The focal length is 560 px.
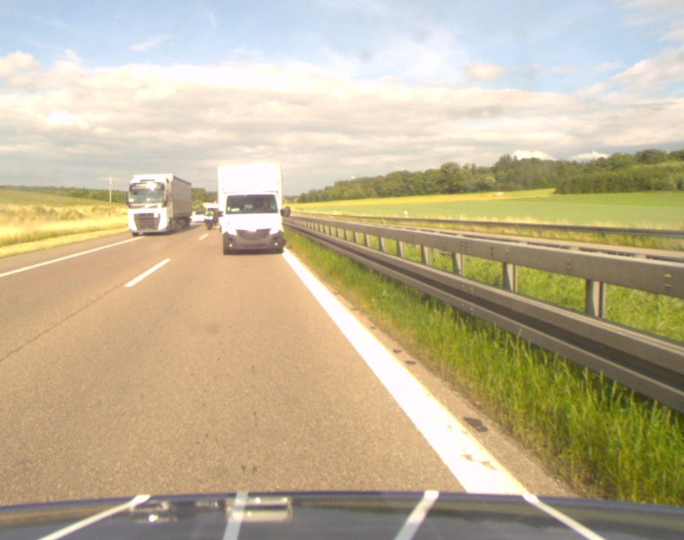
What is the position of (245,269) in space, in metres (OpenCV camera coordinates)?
(-2.68, -0.01, 14.86)

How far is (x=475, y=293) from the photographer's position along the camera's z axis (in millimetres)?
7303

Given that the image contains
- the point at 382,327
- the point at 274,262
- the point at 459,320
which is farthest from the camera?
the point at 274,262

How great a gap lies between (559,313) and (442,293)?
4.09 ft

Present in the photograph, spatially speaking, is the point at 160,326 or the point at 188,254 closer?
the point at 160,326

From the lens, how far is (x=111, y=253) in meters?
20.5

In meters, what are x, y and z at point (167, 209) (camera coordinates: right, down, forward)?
(-10.98, -3.68, 33.16)

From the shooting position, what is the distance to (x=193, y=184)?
48.6 metres

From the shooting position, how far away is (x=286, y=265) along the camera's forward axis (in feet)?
52.2

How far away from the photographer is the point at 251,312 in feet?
29.5

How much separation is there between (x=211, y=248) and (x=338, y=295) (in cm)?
1283

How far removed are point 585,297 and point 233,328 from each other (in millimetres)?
4720

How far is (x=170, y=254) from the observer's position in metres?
19.3

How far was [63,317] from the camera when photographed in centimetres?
837

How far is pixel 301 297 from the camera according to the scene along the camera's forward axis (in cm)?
1048

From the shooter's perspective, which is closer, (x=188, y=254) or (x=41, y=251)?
(x=188, y=254)

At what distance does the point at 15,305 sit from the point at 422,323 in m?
7.22

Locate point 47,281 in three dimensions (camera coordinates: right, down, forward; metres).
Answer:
(-7.25, 0.32, 12.72)

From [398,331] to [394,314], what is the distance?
74cm

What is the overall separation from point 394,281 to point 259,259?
960cm

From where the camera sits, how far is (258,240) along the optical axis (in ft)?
59.9

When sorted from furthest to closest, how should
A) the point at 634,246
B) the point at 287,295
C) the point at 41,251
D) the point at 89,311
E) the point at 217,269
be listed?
the point at 634,246 > the point at 41,251 > the point at 217,269 > the point at 287,295 > the point at 89,311

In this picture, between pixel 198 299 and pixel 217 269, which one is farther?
pixel 217 269
